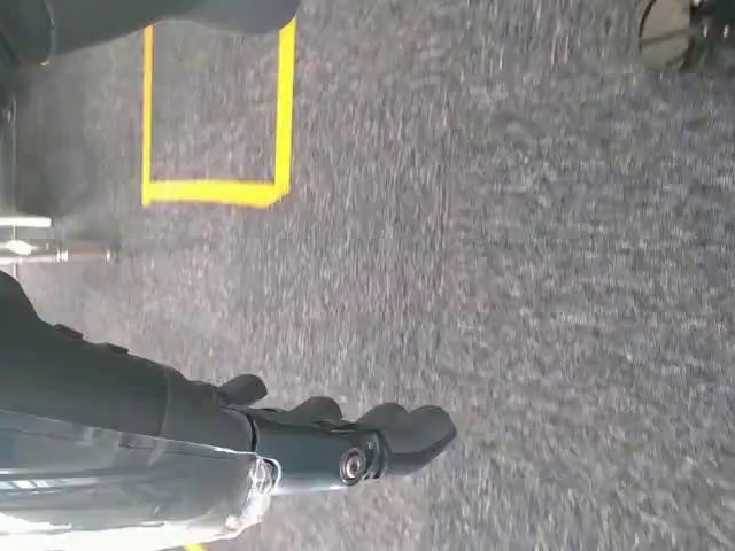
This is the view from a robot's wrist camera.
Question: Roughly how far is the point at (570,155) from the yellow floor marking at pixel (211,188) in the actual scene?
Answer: about 27.9 inches

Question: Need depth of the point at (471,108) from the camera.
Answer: about 24.5 inches

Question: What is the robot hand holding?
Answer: Nothing visible

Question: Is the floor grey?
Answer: Yes, the floor is a speckled grey.

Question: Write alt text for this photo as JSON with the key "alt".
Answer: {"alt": "A dark robotic hand above a grey carpeted floor with yellow tape markings"}

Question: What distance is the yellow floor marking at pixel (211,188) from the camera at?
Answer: about 39.9 inches

